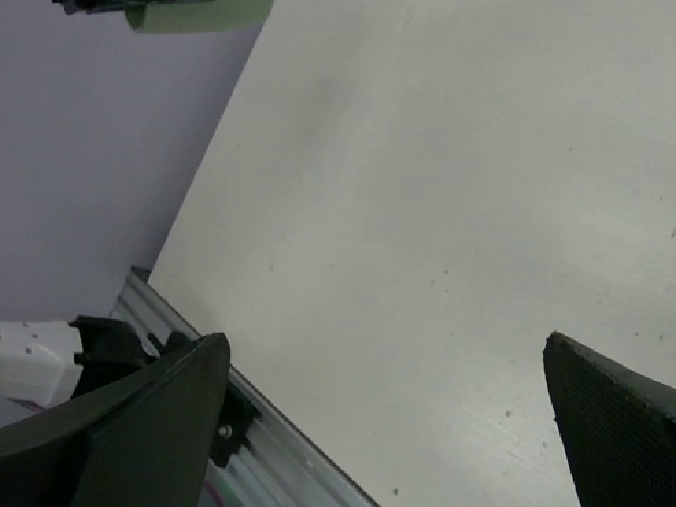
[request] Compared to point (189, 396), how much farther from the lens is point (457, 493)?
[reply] 25.0 cm
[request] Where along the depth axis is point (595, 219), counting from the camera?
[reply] 35.5 cm
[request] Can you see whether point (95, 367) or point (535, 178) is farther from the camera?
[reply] point (95, 367)
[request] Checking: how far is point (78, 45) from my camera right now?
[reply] 70.6 cm
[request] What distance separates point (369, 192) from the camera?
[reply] 52.5 cm
